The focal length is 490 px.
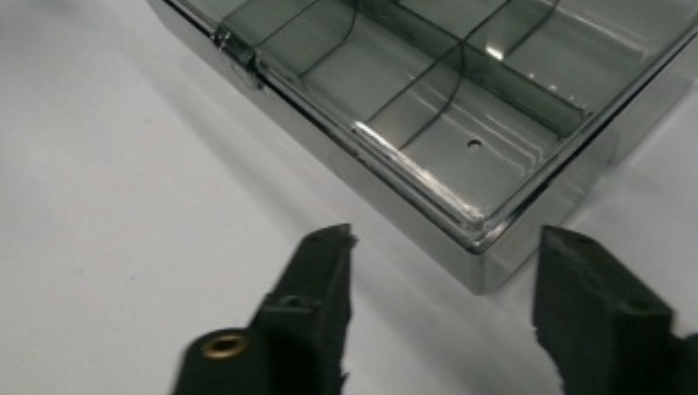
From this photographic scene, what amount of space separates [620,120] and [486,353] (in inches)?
2.89

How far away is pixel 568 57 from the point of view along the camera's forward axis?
18.2 cm

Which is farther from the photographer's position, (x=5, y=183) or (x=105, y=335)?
(x=5, y=183)

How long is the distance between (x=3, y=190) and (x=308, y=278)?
0.197 m

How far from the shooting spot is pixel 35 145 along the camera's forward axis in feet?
0.757

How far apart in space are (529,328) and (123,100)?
7.77 inches

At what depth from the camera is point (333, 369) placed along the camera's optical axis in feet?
0.250

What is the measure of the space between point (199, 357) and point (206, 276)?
0.373 feet

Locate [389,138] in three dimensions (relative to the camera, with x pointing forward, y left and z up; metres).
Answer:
(0.182, -0.015, 0.021)

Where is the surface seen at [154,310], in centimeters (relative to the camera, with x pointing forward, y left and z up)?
(17.3, 6.6, -3.9)

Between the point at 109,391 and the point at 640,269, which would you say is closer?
the point at 640,269

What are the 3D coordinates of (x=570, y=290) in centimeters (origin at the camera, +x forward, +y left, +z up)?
(8.1, -3.8, -1.6)

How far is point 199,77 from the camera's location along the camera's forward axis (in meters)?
0.227

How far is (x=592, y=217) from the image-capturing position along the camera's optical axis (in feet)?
0.491

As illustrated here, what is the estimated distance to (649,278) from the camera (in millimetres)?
136

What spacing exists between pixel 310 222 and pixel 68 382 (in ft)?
0.311

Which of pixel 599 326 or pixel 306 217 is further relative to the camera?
pixel 306 217

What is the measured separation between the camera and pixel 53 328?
17.9 cm

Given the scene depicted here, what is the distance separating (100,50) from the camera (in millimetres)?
255

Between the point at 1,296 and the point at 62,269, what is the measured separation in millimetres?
24

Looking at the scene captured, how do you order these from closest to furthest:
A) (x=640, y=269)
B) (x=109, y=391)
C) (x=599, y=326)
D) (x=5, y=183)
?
(x=599, y=326) < (x=640, y=269) < (x=109, y=391) < (x=5, y=183)

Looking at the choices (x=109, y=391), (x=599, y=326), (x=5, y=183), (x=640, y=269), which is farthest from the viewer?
(x=5, y=183)

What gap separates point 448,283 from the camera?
0.151 metres
